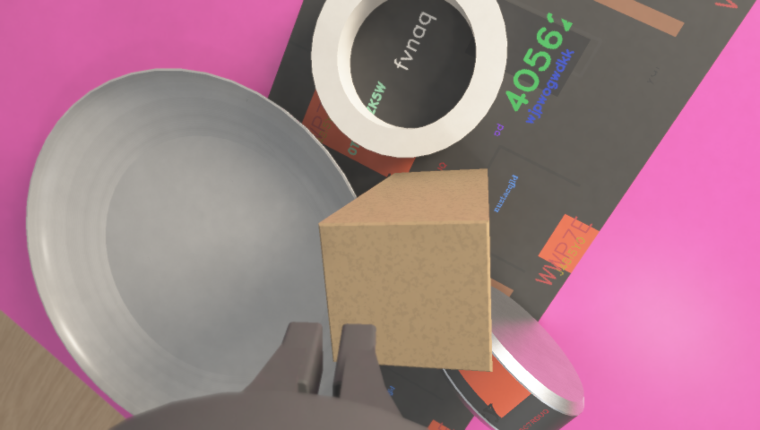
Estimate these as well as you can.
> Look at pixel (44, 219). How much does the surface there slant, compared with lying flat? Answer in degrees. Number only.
47
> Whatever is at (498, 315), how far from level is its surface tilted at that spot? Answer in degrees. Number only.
90
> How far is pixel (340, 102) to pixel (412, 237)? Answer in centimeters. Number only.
13
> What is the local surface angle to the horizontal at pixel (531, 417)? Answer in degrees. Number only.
17
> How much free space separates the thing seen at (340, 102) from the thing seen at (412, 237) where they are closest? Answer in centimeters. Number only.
1
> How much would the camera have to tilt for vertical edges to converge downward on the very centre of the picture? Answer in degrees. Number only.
19
